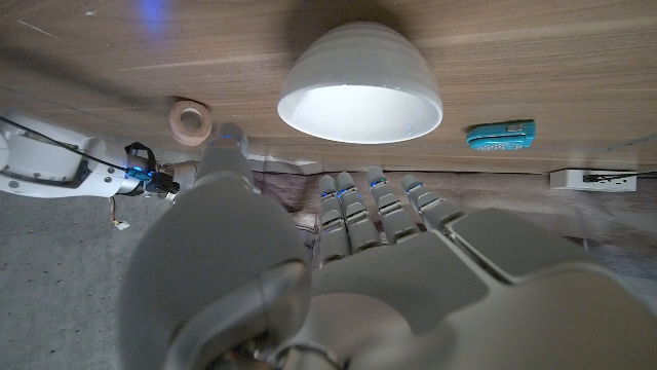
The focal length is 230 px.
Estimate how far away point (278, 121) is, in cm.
43.7
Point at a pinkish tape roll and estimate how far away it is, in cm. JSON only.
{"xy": [190, 118], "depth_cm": 38.4}
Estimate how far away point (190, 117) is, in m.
0.382
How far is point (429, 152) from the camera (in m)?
0.565
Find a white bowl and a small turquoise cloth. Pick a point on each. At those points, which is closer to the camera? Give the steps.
White bowl: at (359, 82), depth ≈ 13.7 cm
Small turquoise cloth: at (502, 135), depth ≈ 34.0 cm
Depths: 13.7 < 34.0
Closer to the camera: white bowl
